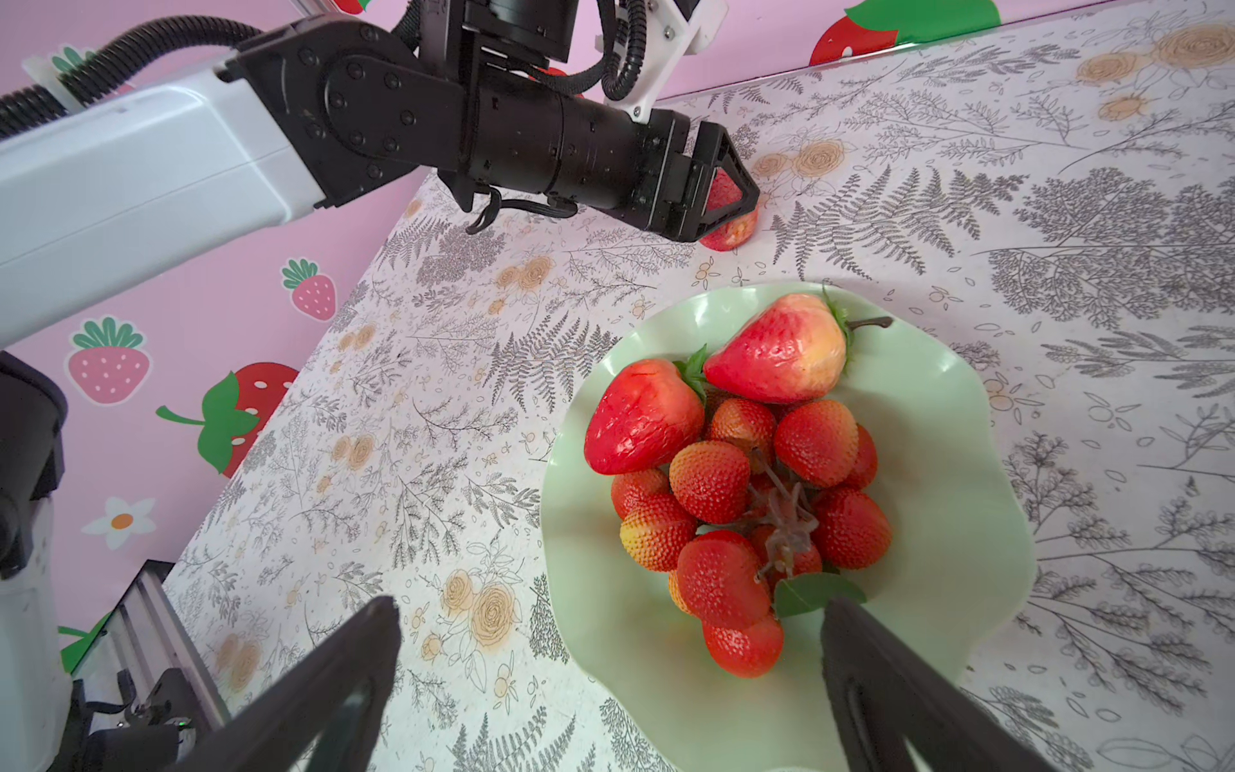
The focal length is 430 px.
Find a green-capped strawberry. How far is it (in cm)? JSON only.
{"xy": [242, 400], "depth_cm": 64.0}
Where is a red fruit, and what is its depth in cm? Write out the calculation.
Position in the image: (817, 432)
Edge pixels: (796, 472), (845, 406)
Span in the image = sqrt((845 - 796)^2 + (472 - 406)^2) = 82 px
Physical span ≈ 3.7 cm
Distance = focal length * physical span / span in the image = 430 * 3.7 / 82 = 19.4 cm
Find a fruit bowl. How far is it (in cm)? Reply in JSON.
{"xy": [945, 588], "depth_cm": 17.7}
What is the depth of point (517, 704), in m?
0.278
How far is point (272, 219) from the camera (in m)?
0.181
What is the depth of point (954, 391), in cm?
19.7
